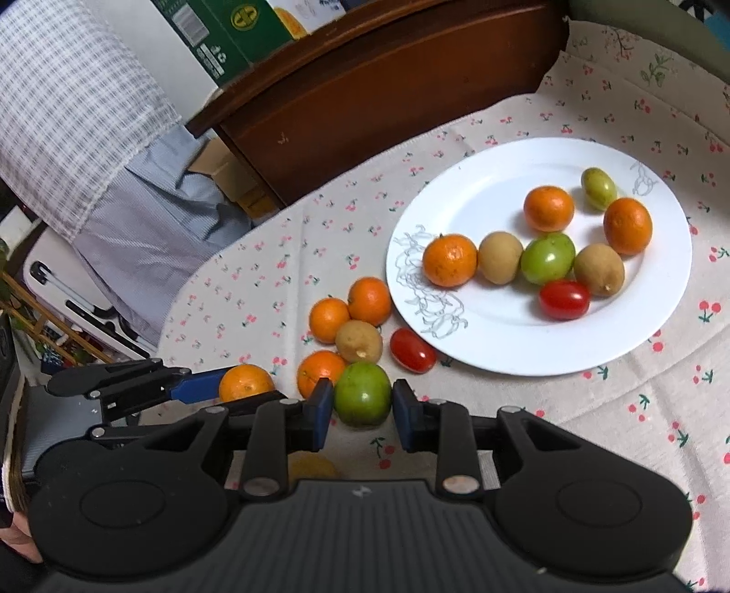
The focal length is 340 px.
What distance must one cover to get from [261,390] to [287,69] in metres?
0.320

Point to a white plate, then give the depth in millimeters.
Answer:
(497, 338), 160 millimeters

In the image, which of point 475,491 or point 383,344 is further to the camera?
point 383,344

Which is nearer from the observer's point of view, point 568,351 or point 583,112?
point 568,351

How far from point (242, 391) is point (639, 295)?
0.222 metres

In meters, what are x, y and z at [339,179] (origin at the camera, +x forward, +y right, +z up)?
(0.365, -0.024, 0.144)

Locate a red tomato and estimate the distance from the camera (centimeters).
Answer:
[412,351], 17.7 centimeters

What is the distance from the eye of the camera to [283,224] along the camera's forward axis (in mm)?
372

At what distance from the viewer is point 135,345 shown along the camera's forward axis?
0.756 m

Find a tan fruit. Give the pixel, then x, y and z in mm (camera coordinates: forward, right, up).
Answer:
(358,339), at (191, -1, -18)

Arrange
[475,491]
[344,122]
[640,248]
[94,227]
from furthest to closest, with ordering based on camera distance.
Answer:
[94,227] > [344,122] > [640,248] > [475,491]

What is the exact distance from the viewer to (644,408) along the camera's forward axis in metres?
0.106

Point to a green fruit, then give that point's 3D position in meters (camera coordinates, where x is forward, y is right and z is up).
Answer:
[362, 394], at (0.134, 0.001, -0.035)

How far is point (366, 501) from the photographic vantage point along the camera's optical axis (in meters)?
0.053

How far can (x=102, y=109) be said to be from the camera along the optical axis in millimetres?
399

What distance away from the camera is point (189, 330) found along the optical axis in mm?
351

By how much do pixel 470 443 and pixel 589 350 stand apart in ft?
0.318

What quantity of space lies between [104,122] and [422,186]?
1.879 feet

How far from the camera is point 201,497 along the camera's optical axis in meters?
0.049

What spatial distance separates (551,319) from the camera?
0.506 feet

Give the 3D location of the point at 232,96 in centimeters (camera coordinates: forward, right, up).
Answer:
(31.5, -14.7, 24.1)
